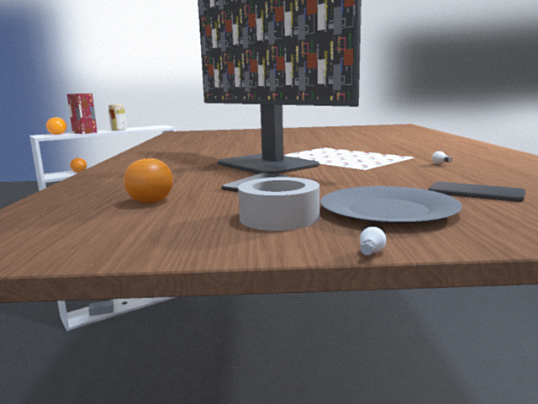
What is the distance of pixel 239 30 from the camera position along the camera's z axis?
1.044m

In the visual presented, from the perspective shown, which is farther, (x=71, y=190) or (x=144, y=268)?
(x=71, y=190)

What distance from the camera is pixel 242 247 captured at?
51.9 centimetres

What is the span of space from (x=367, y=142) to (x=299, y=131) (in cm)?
45.0

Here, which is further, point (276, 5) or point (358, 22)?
point (276, 5)

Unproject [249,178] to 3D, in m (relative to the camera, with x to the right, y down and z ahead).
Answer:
(-0.039, -0.046, 0.867)

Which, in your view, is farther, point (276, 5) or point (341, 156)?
point (341, 156)

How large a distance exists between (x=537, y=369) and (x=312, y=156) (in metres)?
1.226

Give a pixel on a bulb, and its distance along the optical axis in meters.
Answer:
(371, 241), 0.470 meters

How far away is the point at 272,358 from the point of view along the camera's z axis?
1715 millimetres

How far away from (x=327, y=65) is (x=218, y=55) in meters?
0.404

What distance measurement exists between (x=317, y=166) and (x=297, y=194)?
18.01 inches

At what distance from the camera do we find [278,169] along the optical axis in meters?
0.946

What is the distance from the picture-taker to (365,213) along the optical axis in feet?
2.060

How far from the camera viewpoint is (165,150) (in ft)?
4.503

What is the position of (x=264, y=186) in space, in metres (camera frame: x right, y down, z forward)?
(-0.007, -0.023, 0.653)

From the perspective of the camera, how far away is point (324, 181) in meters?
0.862

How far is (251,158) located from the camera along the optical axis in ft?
3.605
